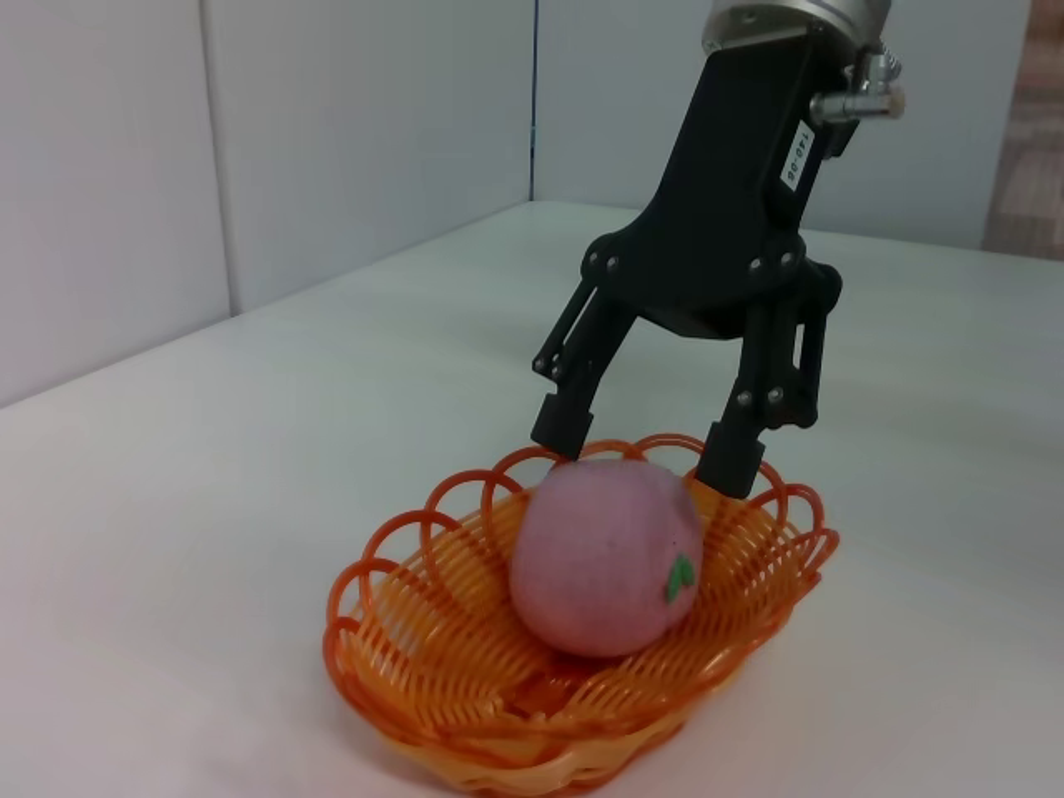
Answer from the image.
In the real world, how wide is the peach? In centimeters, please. 5.9 cm.
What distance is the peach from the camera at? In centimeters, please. 29.4 cm.
